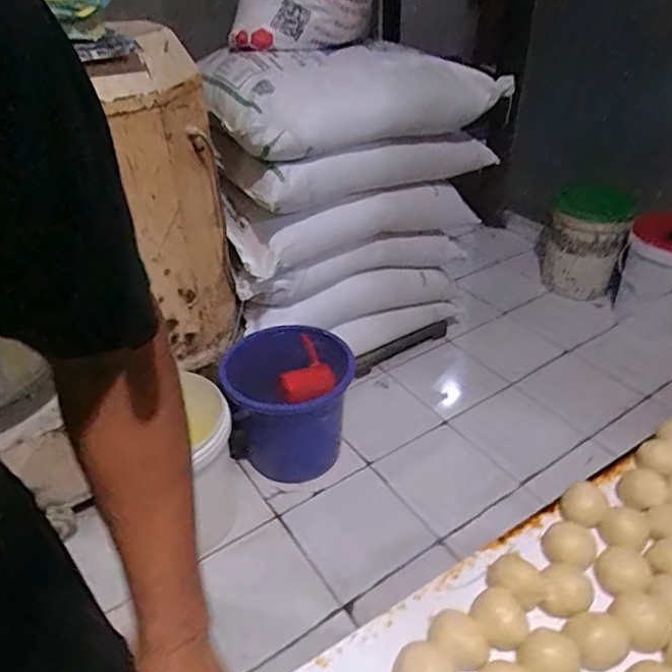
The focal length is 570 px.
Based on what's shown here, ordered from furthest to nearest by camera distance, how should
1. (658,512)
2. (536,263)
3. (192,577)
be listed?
(536,263)
(658,512)
(192,577)

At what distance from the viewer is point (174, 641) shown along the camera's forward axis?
0.42 m

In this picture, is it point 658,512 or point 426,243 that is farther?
point 426,243

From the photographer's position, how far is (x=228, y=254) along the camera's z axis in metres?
1.51

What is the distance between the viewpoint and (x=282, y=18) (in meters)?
1.46

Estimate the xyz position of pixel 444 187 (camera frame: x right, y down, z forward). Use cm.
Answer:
(34.0, -46.5, 178.8)

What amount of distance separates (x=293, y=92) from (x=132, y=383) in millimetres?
1336

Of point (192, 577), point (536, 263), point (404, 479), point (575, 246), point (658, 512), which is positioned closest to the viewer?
point (192, 577)

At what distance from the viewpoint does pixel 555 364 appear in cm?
186.0

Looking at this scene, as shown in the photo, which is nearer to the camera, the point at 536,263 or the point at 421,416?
the point at 421,416

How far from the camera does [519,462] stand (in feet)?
5.28

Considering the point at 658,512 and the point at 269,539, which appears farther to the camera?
the point at 269,539

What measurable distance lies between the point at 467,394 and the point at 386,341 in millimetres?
336

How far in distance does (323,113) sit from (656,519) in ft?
4.24

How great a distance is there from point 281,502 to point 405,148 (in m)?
1.03

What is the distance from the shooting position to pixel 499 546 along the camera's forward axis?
1.809ft

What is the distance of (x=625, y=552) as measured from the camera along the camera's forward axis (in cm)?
53.3

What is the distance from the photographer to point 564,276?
7.422 feet

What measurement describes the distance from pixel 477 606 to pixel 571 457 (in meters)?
1.21

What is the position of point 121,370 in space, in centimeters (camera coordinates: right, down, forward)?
(-14.3, 2.3, 38.1)

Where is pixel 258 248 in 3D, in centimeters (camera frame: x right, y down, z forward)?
(-20.4, -22.8, 149.3)

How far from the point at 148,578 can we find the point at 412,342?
1.69 meters

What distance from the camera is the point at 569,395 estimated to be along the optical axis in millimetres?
1771
